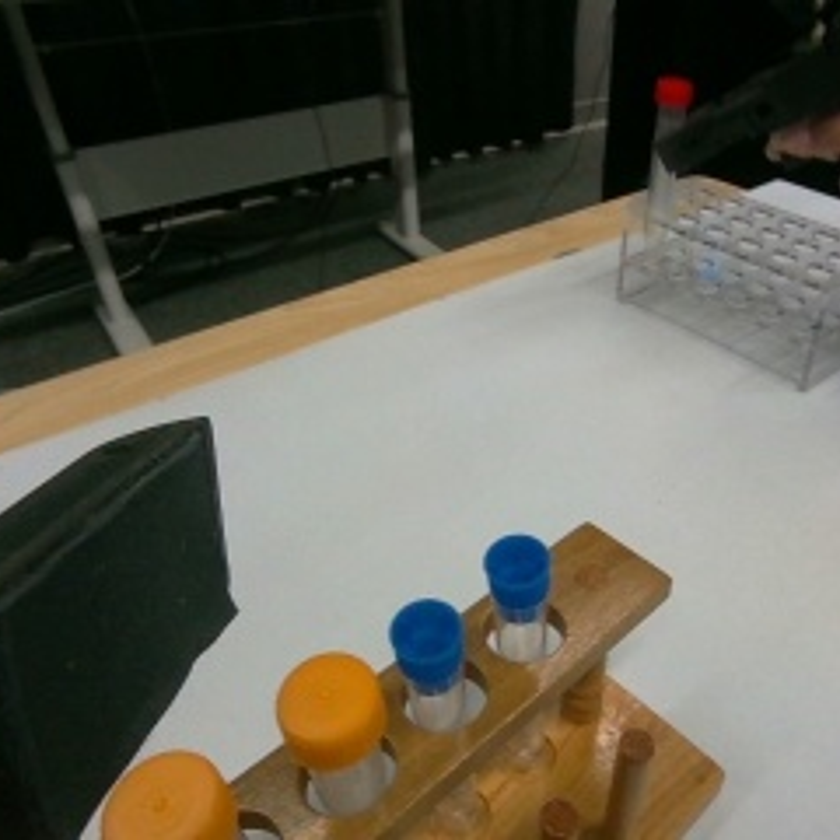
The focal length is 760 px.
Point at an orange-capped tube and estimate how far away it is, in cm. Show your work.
Position in the image: (327, 708)
Endpoints: (290, 749), (387, 717)
Apparent size = √((387 − 290)² + (749 − 717)²) = 102 px
Real size ≈ 1.9 cm
Distance = focal length × real size / apparent size = 760 × 1.9 / 102 = 14.2 cm
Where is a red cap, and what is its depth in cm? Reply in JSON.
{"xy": [673, 89], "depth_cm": 45.6}
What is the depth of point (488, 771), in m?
0.25
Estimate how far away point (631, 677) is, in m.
0.30
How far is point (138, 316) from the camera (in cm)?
174.7
